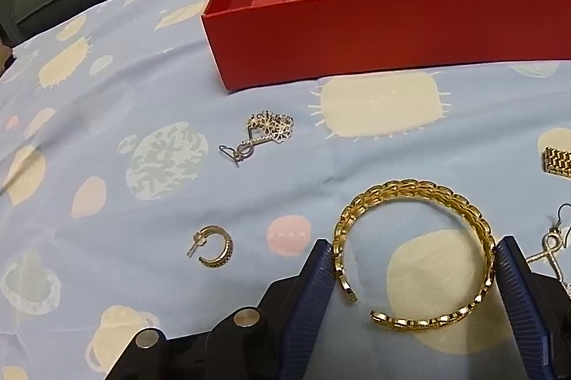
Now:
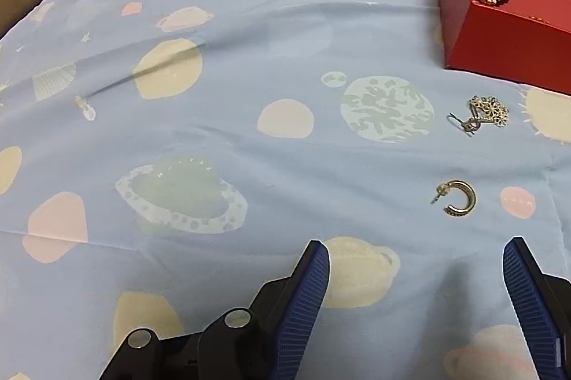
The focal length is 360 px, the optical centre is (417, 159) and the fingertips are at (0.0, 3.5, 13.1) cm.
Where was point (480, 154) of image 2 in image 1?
[244, 185]
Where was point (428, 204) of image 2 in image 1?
[187, 259]
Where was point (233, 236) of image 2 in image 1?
[54, 314]
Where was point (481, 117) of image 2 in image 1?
[254, 138]
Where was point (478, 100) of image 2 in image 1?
[254, 119]
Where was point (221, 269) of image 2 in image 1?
[50, 343]
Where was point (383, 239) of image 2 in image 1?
[145, 304]
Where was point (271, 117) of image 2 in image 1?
[80, 199]
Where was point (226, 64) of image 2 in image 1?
[59, 156]
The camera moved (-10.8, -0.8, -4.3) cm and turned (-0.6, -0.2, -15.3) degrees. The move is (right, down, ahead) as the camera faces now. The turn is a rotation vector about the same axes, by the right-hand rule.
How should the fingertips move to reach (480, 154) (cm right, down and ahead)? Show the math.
Same point in image 1: (244, 185)
Lens distortion: noticeable, but triangulation still works here
With the camera's turn undone = (244, 185) rotated by (0.6, 0.2, 15.3) degrees = (245, 135)
Parallax in x = 245 - 480 = -235 px
Pixels from centre = 245 - 417 = -172 px
Depth = (focal length * move right - pixels from centre * move ahead) / parallax = (360 * (-10.8) - (-172) * (-4.3)) / (-235) = (-3888 - 739.6) / (-235) = -4627.6 / (-235) = 19.7 cm
Right of the camera = (x - centre x) * depth / focal length = (480 - 417) * 19.7 / 360 = 3.4 cm
Down from the camera = (y - centre y) * depth / focal length = (154 - 159) * 19.7 / 360 = -0.3 cm
Offset = (right, down, depth) - fingertips = (3.4, -0.3, 19.7) - (0.0, 3.5, 13.1) = (3.4, -3.8, 6.6) cm
Would the fingertips close on that exact spot? no
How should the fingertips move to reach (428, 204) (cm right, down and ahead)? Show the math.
Same point in image 1: (187, 259)
Lens distortion: too large to triangulate
Depth by eye ~ 16.5 cm
Right of the camera = (x - centre x) * depth / focal length = (428 - 417) * 16.5 / 360 = 0.5 cm
Down from the camera = (y - centre y) * depth / focal length = (204 - 159) * 16.5 / 360 = 2.1 cm
Offset = (right, down, depth) - fingertips = (0.5, 2.1, 16.5) - (0.0, 3.5, 13.1) = (0.5, -1.4, 3.4) cm
Would the fingertips close on that exact spot? no
